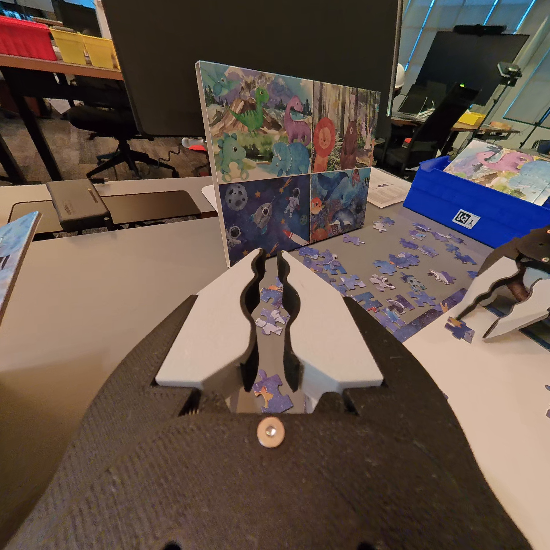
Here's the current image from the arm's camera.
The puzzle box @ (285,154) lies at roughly 30.7 cm from the camera.
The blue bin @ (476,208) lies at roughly 48.4 cm from the camera.
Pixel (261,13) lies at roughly 26.5 cm from the camera.
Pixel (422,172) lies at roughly 52.1 cm from the camera.
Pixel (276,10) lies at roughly 27.3 cm from the camera.
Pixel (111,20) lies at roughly 20.0 cm from the camera.
